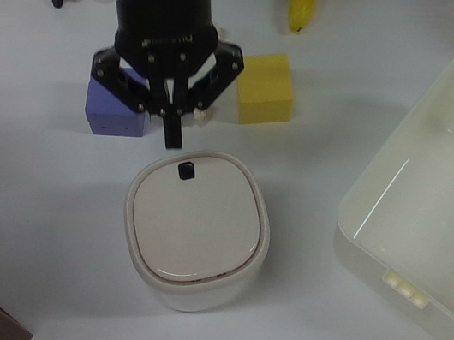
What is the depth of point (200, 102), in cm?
64.6
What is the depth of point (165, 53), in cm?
61.6
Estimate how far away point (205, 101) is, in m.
0.65
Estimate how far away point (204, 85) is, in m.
0.66
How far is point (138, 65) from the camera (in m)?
0.62
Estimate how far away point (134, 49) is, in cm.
61.1
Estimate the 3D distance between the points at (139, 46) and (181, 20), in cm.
5.5
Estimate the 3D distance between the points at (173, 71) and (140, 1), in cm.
8.4
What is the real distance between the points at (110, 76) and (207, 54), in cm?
8.1
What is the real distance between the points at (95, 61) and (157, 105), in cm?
6.3
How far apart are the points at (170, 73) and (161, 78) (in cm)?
1.0
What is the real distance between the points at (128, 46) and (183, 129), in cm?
9.9
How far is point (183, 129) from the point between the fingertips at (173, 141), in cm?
2.2
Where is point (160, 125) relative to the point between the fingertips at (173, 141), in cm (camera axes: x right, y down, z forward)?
-0.9, -1.5, -2.0
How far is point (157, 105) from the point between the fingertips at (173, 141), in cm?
5.3
